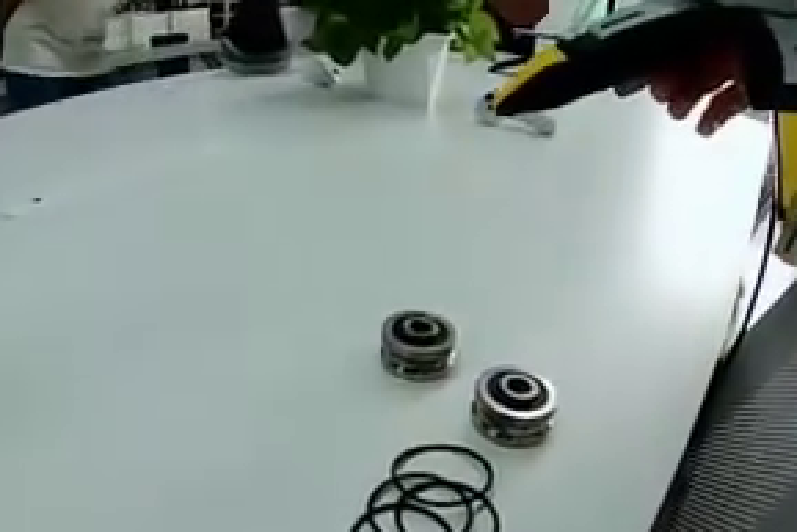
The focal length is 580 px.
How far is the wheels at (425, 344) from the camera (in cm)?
30.9
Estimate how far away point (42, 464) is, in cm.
24.0
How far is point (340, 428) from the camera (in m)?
0.277
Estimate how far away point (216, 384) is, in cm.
29.8
